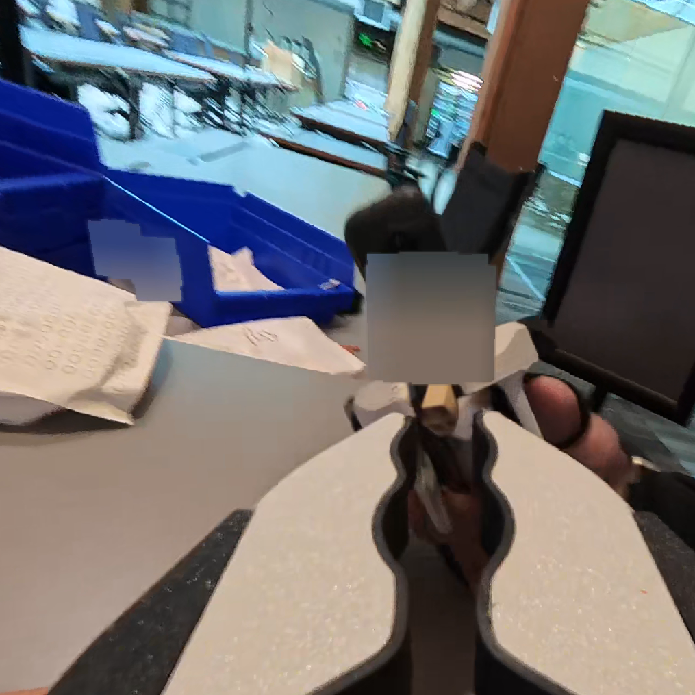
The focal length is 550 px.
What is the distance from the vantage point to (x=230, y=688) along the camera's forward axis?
0.203 feet

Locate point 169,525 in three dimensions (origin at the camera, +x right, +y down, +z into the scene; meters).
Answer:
(-0.084, 0.090, 0.274)

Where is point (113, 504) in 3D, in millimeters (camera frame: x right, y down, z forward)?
(-111, 81, 282)

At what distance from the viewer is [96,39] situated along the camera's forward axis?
5695mm

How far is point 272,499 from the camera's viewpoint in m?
0.097

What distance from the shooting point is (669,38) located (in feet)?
13.841

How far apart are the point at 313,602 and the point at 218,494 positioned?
0.241 meters

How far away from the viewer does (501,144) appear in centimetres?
144.8

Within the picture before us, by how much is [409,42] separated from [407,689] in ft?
19.511

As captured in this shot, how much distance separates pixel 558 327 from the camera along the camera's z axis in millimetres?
755

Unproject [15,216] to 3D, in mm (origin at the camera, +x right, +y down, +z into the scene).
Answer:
(-254, -90, 528)

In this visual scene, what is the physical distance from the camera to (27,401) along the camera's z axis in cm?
32.1

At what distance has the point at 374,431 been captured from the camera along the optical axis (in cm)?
11.6

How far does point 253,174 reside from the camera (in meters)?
1.959
